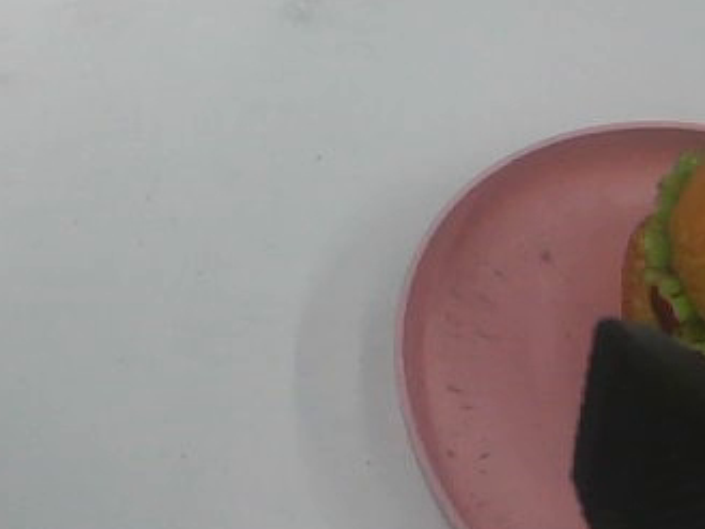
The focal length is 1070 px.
distance camera pixel (142, 276)
Answer in cm. Roughly is fine. 42
Is pixel (424, 9) located more distant from the camera compared to pixel (119, 226)? (yes/no) Yes
In the actual world, the pink plate at (525, 340) is how far from pixel (67, 140) (cm)? Roughly is fine. 21
what is distance of pixel (67, 140) to the camera
Answer in cm. Roughly is fine. 45
Is the pink plate at (525, 340) less than 100 cm away from where the picture was taken? (yes/no) Yes
How much distance separates the camera from pixel (488, 452) (cm)? Roughly is fine. 38
What's the camera depth reading for pixel (259, 416) (cm)? Roughly is fine. 39
